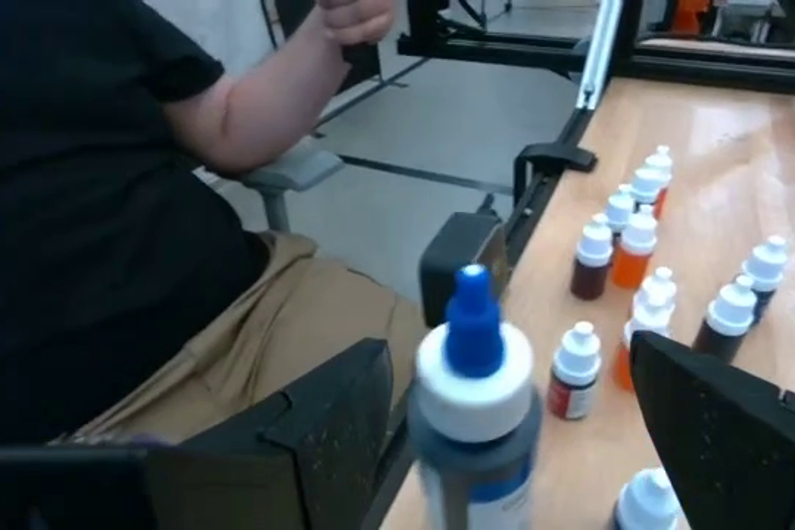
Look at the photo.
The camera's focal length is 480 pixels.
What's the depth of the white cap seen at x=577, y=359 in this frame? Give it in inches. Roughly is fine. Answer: 7 in or so.
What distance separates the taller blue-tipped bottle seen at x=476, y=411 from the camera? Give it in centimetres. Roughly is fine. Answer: About 10 cm from the camera.
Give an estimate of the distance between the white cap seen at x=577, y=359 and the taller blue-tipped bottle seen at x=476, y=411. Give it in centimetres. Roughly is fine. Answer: 9 cm
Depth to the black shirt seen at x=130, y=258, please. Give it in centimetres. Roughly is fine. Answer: Depth: 42 cm.
